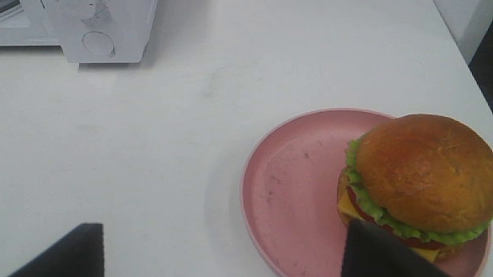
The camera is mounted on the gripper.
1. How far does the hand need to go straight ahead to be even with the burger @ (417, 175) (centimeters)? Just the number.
16.8
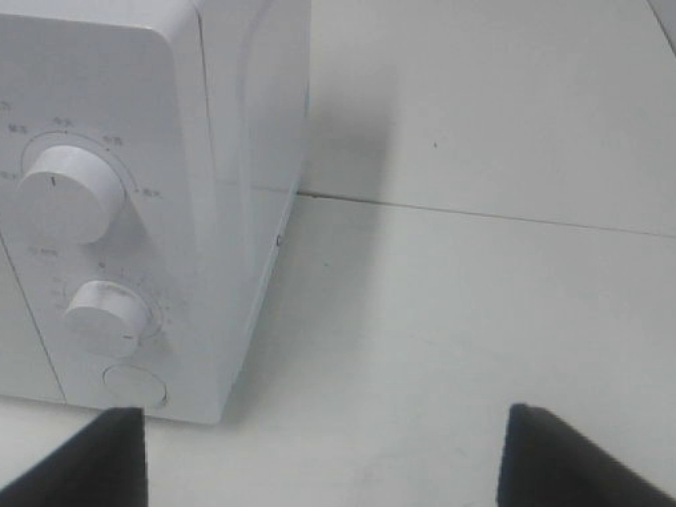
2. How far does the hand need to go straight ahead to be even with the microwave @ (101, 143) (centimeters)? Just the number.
17.1
